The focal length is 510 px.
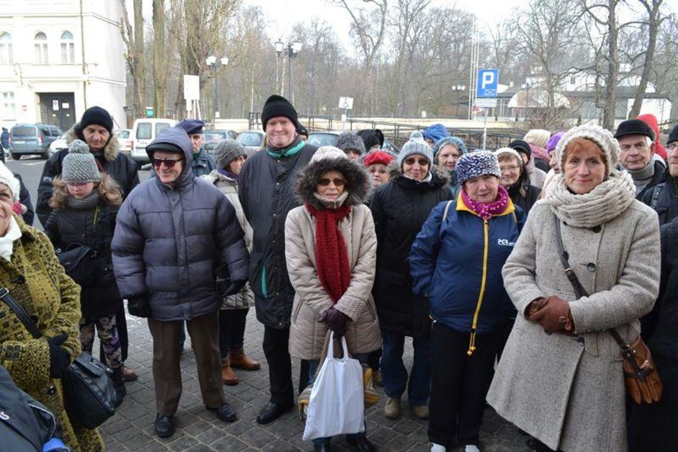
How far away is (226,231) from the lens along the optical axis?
145 inches

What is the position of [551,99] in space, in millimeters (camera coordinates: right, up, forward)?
(8340, 4957, 19969)

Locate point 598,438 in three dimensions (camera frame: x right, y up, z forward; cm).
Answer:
(126, -103, 248)

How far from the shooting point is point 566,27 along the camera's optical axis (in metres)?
20.8

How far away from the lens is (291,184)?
365cm

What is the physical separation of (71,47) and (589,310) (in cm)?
4379

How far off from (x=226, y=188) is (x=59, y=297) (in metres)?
2.06

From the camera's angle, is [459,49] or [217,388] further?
[459,49]

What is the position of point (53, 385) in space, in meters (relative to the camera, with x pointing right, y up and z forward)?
(-1.42, -0.79, 2.54)

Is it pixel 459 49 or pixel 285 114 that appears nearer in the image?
pixel 285 114

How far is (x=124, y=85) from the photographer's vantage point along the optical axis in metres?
42.3

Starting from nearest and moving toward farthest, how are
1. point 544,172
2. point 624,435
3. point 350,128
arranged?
point 624,435 < point 544,172 < point 350,128

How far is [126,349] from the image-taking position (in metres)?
4.43

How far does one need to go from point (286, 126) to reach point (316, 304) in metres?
1.32

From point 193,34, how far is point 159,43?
9.79 feet

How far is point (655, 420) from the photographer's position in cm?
254

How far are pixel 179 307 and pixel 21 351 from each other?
1.30 metres

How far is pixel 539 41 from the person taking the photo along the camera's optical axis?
2572cm

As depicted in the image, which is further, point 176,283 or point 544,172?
point 544,172

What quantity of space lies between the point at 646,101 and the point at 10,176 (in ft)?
149

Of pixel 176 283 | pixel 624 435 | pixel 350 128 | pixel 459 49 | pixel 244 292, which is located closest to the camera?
pixel 624 435

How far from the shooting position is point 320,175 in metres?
3.29

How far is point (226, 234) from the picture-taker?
369 cm
